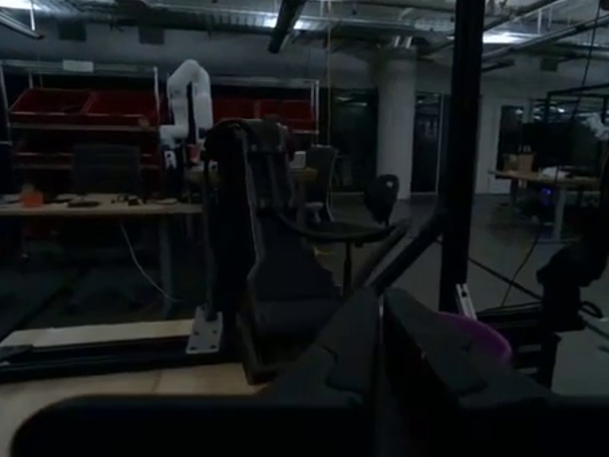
The scene depth at the point at (159, 308) is 3.22 m.
A string stretched from the point at (247, 54) to the point at (159, 308) would measure 3.25 m.
Looking through the camera, the point at (247, 54) is about 5.13 m away.
